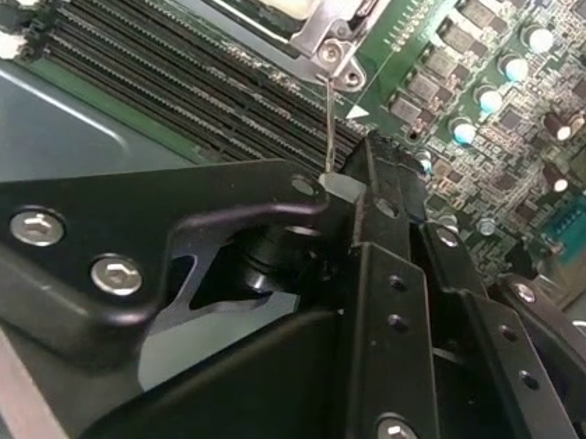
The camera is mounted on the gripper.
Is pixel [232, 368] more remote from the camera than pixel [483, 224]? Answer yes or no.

no

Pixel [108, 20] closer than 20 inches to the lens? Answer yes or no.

yes

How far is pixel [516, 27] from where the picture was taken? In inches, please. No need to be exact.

7 inches

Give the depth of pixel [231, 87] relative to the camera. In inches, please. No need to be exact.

8 inches

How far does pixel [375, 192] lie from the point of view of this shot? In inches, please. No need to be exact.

5 inches

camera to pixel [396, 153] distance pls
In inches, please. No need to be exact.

6 inches

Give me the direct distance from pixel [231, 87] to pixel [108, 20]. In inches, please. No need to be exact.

2 inches

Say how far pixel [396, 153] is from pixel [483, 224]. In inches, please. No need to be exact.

3 inches

